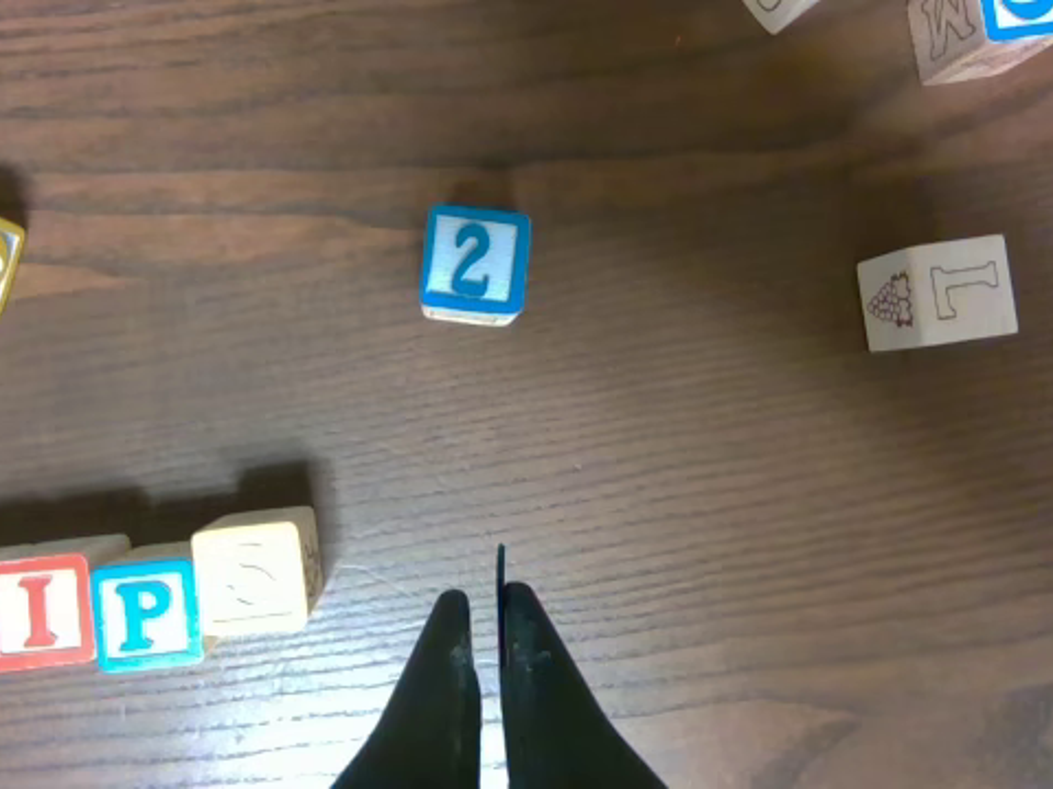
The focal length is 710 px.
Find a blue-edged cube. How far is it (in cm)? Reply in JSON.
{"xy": [141, 588], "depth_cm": 19.8}
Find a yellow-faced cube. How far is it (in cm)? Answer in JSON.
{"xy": [259, 573], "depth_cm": 20.0}
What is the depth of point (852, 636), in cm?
23.9
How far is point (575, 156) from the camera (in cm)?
23.7
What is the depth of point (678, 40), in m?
0.239
